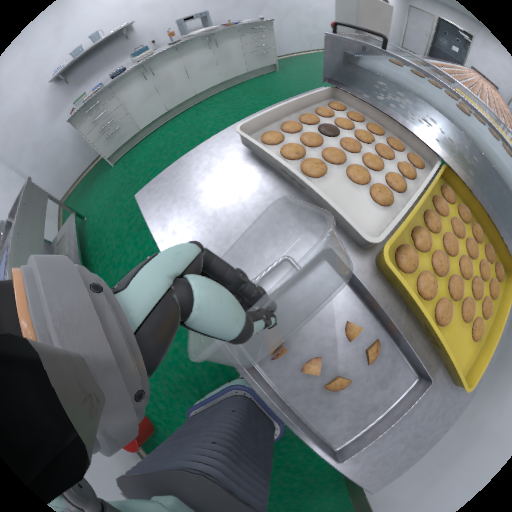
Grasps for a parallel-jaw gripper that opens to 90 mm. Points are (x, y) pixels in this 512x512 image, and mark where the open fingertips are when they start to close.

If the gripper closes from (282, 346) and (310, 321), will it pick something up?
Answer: No

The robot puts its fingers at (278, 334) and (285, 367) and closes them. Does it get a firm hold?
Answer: Yes

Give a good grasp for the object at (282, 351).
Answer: [[264, 363], [294, 341]]

